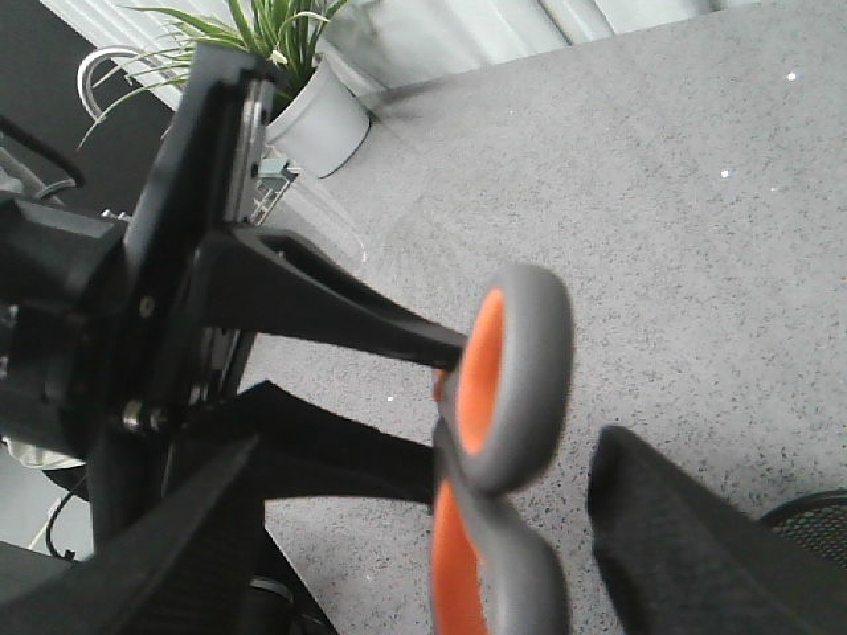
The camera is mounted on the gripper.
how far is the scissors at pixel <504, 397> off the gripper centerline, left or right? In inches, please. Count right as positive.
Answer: 0.4
